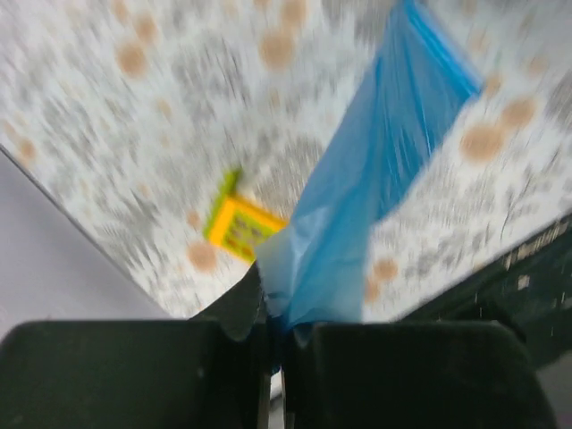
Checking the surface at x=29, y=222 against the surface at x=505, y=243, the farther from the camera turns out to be the surface at x=29, y=222.
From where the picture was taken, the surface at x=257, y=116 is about 40.7cm away.
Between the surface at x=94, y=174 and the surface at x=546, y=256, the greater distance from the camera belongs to the surface at x=94, y=174.
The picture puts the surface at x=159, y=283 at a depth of 52.3cm.
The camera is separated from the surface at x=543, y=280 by 38.7cm.
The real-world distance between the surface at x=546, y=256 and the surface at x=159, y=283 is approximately 49.7cm.
